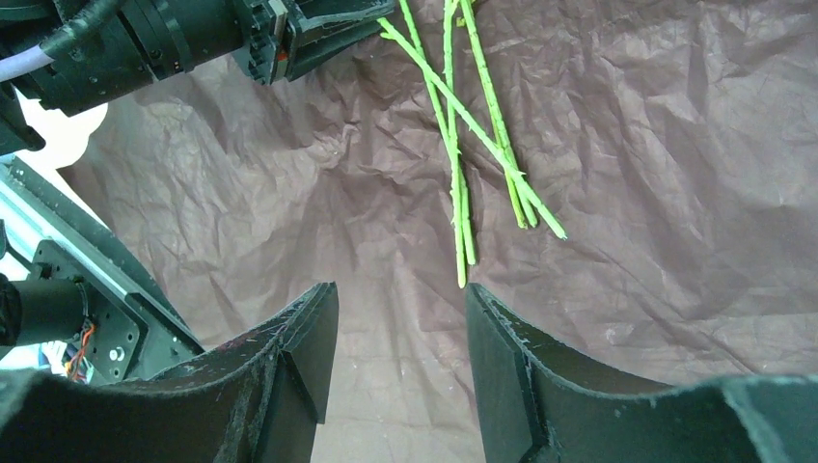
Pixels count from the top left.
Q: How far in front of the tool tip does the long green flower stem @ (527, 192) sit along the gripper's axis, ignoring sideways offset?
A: That'd be 4.2 inches.
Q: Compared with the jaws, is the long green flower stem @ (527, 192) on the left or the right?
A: Going by the photo, right.
